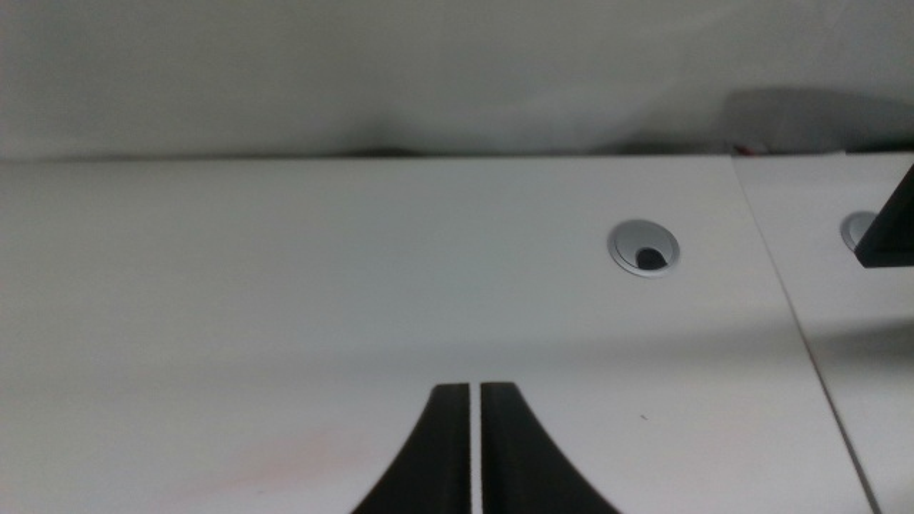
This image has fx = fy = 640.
| true width of the round grey grommet near (x=643, y=242) | 5.5 centimeters |
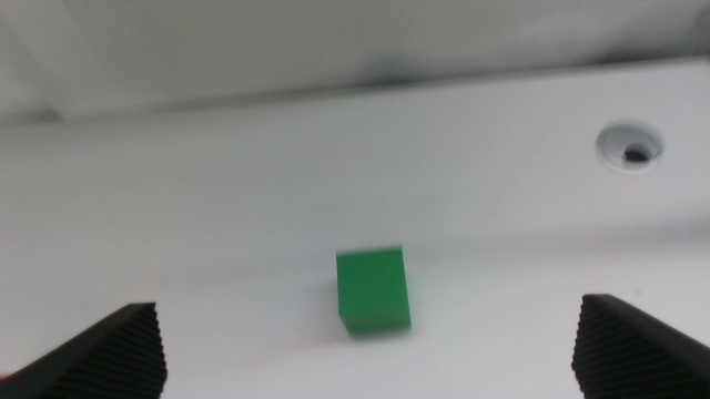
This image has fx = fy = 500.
| true width of the green cube near (x=373, y=303) | 5.0 centimeters |
